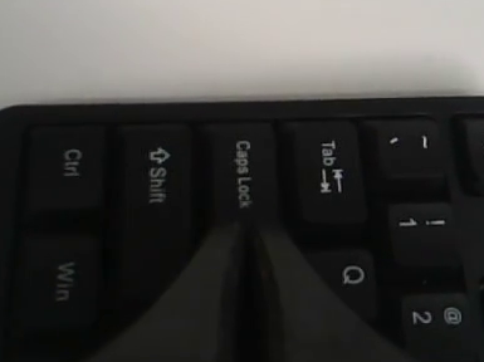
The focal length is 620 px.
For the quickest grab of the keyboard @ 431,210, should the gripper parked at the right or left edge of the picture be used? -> right
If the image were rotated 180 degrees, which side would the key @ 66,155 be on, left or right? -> right
